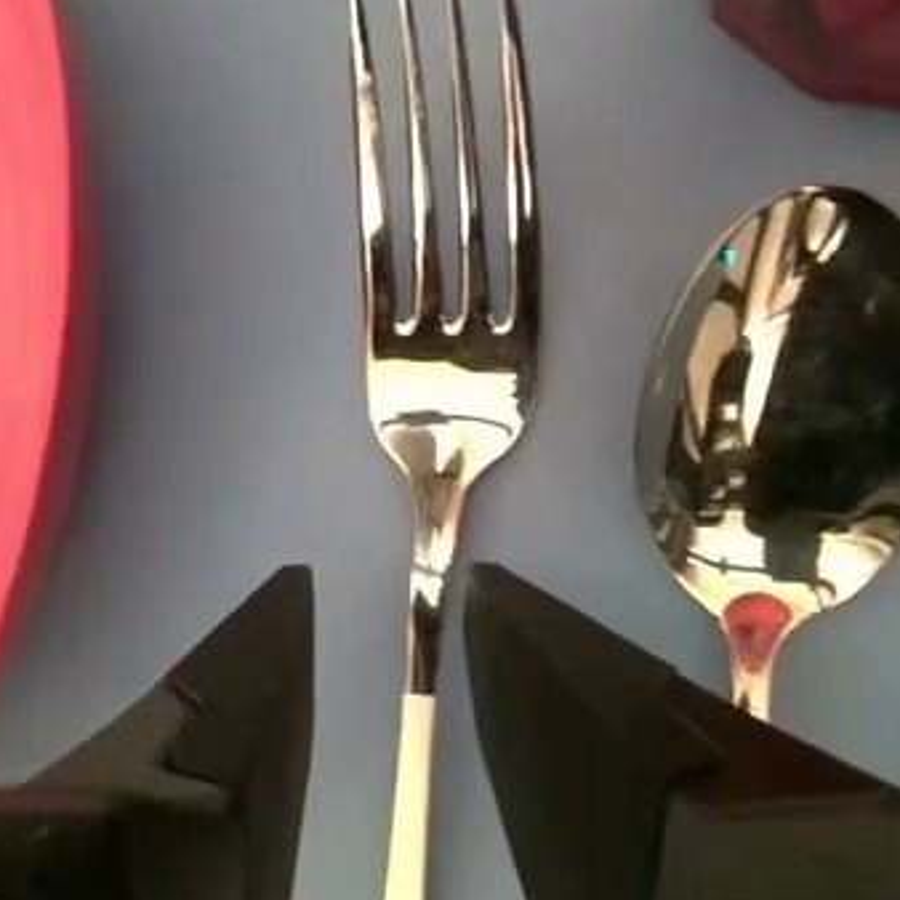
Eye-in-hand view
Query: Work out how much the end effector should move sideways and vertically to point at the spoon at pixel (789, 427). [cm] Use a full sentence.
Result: Lining up the fingers on the spoon at pixel (789, 427) means moving them 4 centimeters to the right and 2 centimeters up.
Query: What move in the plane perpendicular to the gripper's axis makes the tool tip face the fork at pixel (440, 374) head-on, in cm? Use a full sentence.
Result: To point right at the fork at pixel (440, 374), I need to shift 1 centimeter to the right and 2 centimeters up.
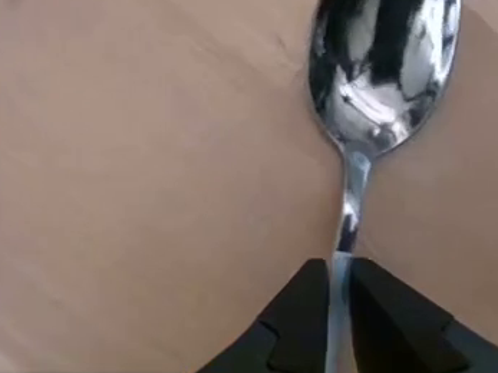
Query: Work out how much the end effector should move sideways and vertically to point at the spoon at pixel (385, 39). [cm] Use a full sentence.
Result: Lining up the fingers on the spoon at pixel (385, 39) means moving them 1 centimeter to the right and 5 centimeters up.
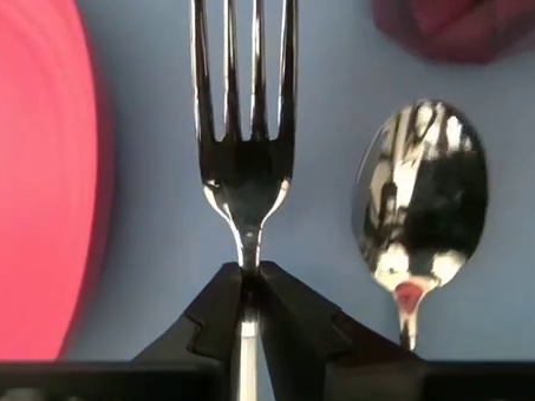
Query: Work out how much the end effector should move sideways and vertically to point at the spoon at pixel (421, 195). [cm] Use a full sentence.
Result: Lining up the fingers on the spoon at pixel (421, 195) means moving them 4 centimeters to the right and 2 centimeters up.
